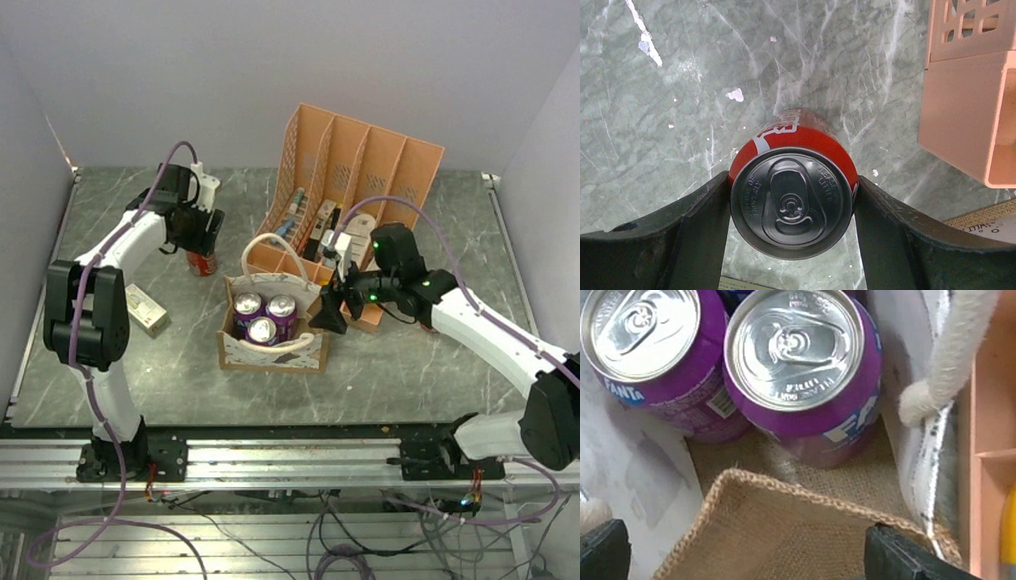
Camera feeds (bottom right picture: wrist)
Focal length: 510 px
### Is the purple cans located at (795, 356) still farther away than 1 inch along the line the tool tip is pointing?
(A) Yes (B) No
A

### Left or right: which way must the jaws travel to line up with the purple cans located at (795, 356)?
(A) right (B) left
A

